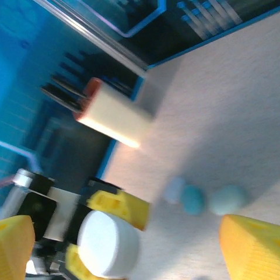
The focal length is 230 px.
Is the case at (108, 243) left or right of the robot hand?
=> left
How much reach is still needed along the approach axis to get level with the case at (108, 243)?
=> 4 centimetres
